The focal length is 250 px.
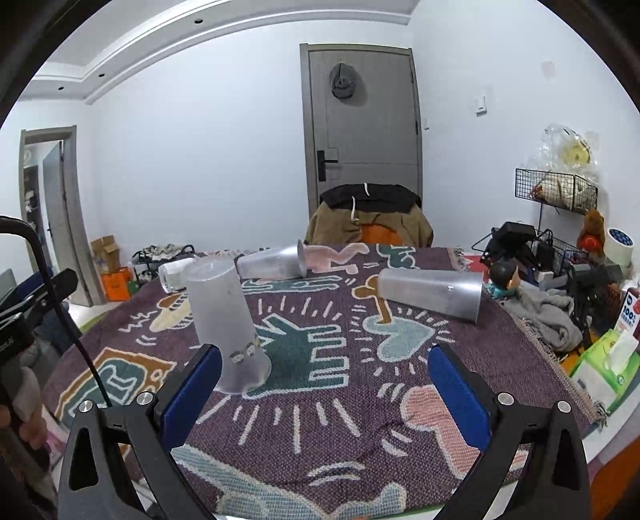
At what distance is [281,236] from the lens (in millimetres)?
1908

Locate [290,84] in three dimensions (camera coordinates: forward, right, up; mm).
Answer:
(1423, -251, 1421)

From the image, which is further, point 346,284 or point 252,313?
point 346,284

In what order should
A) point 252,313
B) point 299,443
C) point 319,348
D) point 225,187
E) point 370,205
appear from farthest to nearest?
1. point 225,187
2. point 370,205
3. point 252,313
4. point 319,348
5. point 299,443

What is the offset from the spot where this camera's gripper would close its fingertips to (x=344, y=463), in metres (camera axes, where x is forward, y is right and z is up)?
(0.045, 0.017, -0.133)

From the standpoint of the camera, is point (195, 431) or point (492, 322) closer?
point (195, 431)

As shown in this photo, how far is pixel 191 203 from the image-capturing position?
1.77 metres

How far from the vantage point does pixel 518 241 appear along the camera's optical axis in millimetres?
451

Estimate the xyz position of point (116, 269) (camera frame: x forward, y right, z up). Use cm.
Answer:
(194.4, -222.1, 6.3)

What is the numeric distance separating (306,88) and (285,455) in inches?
78.32

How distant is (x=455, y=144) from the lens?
1.12 metres

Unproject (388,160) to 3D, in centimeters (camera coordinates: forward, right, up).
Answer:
(167.3, 48.7, 86.3)

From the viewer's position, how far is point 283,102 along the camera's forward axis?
4.861 feet

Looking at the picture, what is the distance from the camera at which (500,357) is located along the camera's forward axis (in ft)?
0.87

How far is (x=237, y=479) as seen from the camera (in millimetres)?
156

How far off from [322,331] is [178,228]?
2.00 metres

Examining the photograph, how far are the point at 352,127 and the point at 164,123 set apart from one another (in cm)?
158.1

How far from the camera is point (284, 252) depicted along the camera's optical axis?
524mm

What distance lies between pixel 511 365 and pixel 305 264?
0.47 m

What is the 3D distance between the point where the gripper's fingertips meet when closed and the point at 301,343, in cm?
23.0

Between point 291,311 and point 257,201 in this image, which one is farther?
point 257,201

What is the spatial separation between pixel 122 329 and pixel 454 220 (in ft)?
5.17

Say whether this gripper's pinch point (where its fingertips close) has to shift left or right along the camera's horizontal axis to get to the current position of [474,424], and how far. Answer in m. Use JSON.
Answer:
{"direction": "right", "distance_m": 0.051}

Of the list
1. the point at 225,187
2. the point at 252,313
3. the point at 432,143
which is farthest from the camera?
the point at 225,187

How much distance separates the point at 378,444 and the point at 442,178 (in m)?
1.60

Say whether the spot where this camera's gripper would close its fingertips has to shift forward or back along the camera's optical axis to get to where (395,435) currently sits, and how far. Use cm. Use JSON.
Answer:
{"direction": "forward", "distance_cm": 7.1}

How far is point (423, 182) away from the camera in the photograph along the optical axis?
1.69 m
